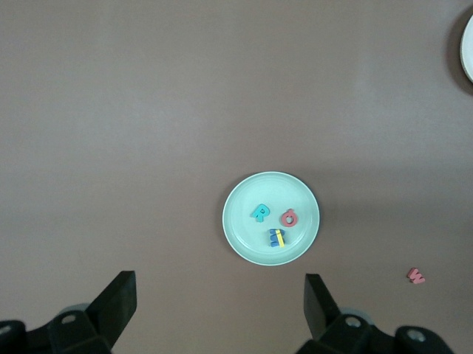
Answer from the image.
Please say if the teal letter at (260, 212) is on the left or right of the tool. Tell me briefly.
Right!
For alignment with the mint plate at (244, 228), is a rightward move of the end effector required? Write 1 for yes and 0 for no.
1
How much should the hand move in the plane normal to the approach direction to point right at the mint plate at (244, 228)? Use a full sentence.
Move the gripper 2.1 centimeters to the right and 8.1 centimeters down.
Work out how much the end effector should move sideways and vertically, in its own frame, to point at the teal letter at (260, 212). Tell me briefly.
Move 5.5 centimeters to the right and 4.5 centimeters down.
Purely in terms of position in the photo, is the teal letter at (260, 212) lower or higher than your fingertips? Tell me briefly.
The teal letter at (260, 212) is higher in the photo.
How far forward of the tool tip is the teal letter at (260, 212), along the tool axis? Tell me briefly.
43.6 centimeters or so.
